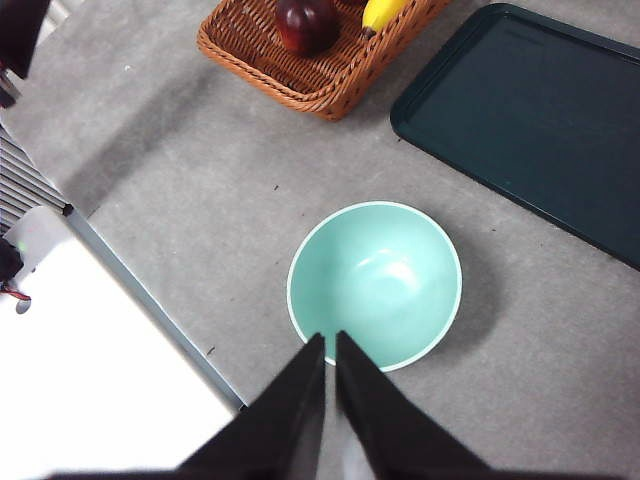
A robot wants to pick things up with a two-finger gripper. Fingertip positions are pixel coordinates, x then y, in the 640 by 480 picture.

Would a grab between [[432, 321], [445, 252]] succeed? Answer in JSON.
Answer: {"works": false, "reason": "too_narrow"}

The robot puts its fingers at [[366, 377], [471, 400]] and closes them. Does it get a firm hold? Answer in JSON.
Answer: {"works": false, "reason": "slips"}

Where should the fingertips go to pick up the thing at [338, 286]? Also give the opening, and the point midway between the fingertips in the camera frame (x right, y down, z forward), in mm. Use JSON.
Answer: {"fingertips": [[398, 276], [458, 237]], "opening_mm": 52, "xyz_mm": [73, 13, 329]}

